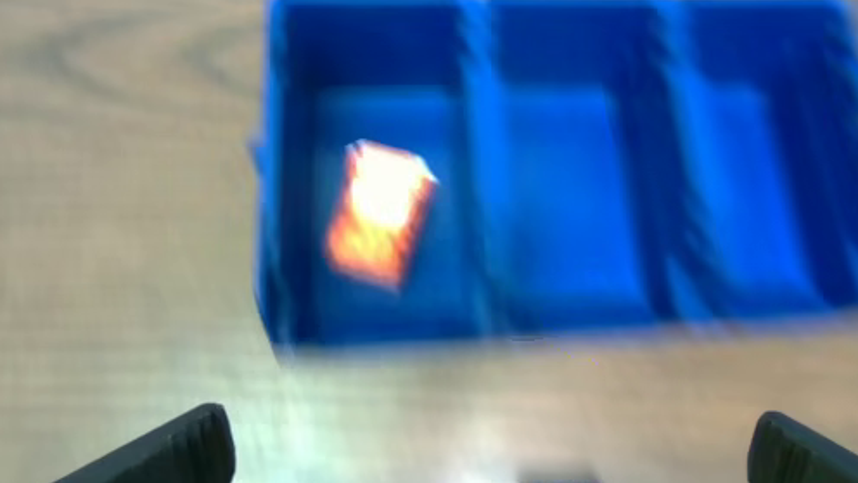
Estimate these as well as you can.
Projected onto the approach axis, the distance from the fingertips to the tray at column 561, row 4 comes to 24.1 centimetres.
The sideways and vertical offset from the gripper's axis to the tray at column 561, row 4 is 2.6 centimetres right and 5.4 centimetres up.
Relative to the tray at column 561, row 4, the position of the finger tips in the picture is lower.
